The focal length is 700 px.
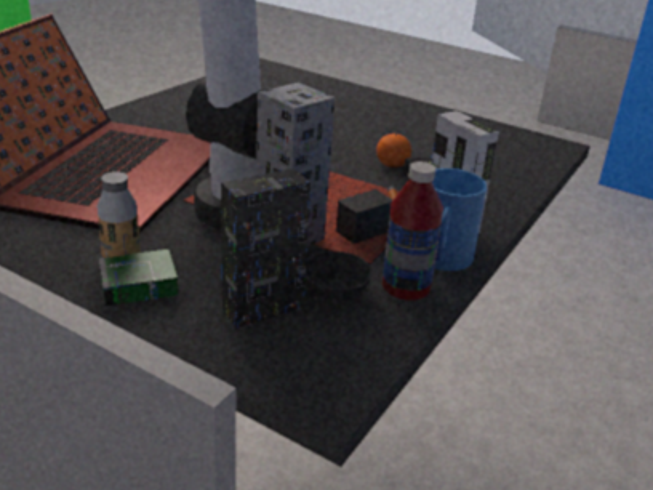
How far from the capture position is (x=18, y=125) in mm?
1093

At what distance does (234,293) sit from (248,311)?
3.2cm

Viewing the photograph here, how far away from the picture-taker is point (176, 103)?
1431mm

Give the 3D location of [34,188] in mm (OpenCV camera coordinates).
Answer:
(-432, -85, 1057)

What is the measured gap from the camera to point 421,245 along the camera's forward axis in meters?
0.85

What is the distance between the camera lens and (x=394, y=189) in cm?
112.1

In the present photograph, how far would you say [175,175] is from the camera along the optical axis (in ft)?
3.69

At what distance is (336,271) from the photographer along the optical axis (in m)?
0.92

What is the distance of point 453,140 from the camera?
0.97m

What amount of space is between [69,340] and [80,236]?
0.52m

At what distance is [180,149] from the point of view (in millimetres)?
1209

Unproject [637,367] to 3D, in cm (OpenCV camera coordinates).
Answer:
(100.4, 39.5, 224.0)

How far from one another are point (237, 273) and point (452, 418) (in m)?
1.38

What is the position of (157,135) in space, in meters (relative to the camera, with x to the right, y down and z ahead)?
(-0.300, -0.196, 1.256)

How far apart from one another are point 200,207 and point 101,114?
1.299 feet

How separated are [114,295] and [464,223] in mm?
447

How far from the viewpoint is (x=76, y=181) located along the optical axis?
1.08 metres

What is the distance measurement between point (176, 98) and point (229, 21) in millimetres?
623
